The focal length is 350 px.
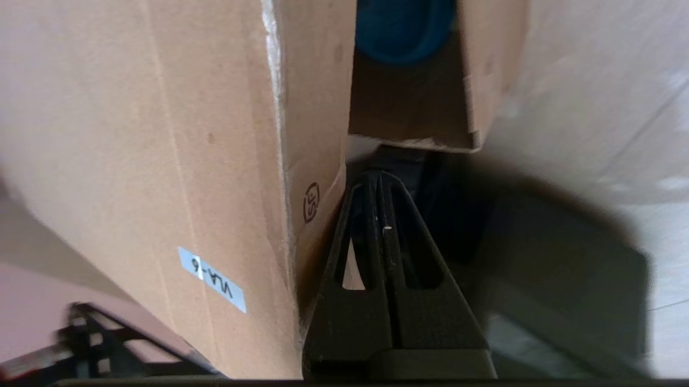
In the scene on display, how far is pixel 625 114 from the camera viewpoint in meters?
0.29

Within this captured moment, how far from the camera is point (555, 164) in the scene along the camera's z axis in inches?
14.57

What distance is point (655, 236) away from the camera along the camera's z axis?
14.97 inches

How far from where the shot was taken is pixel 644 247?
403 millimetres

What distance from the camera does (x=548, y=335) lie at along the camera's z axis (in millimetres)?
268

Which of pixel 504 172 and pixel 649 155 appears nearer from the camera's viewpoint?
pixel 649 155

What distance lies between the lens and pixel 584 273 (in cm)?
33.6

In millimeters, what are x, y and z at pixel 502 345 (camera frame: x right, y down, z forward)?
(119, 115, 262)

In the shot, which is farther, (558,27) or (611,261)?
(611,261)

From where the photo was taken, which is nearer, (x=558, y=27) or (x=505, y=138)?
(x=558, y=27)

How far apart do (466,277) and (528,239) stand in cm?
10.9

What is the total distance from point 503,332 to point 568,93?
0.21 m

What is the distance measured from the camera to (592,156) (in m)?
0.34

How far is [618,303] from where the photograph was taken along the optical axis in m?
0.33

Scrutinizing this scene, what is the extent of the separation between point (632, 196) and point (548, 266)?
0.12 meters

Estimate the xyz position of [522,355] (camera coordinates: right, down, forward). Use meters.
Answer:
(0.135, 0.123, 0.263)

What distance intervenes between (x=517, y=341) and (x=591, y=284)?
129 mm

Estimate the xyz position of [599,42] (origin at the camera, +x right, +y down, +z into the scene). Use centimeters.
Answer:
(18.7, -11.3, 25.3)

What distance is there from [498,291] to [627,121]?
0.608 feet

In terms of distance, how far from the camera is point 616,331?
30.6cm

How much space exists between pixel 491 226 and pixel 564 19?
192mm
